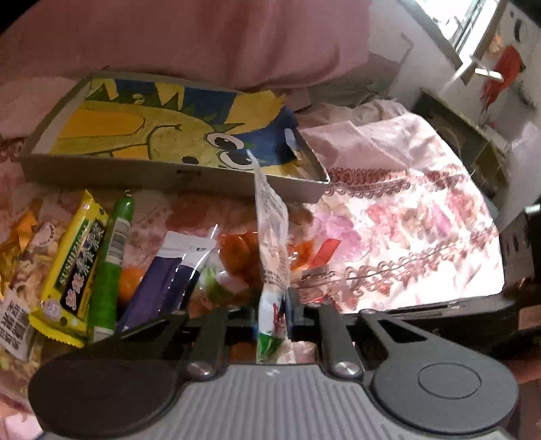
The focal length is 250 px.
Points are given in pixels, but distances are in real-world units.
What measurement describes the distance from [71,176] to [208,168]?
0.140 m

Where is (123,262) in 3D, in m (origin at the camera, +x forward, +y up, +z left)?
(0.179, -0.022, 0.124)

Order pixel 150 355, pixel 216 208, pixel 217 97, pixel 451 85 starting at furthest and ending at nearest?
1. pixel 451 85
2. pixel 217 97
3. pixel 216 208
4. pixel 150 355

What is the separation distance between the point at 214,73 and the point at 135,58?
18.5 cm

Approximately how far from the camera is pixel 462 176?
19.79 inches

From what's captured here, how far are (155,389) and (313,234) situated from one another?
25.4cm

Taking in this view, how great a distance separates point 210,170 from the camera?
22.8 cm

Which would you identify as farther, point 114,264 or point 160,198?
point 160,198

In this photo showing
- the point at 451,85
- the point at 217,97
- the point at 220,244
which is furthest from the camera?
the point at 451,85

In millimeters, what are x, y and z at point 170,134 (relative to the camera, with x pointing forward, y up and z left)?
(293, 133, 138)

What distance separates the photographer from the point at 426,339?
0.068 meters

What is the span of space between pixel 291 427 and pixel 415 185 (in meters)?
0.521

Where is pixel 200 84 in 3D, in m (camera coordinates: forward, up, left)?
(0.377, 0.268, 0.133)

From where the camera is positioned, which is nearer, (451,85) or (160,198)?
(160,198)

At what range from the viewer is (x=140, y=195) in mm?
222

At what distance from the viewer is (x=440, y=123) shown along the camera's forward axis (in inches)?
32.69

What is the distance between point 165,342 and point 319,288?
181 mm

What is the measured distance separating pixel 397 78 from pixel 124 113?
3.212 feet

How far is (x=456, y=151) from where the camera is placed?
75.8cm

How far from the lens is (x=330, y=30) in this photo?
41.4 centimetres

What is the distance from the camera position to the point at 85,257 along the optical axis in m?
0.135

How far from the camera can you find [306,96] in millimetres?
594
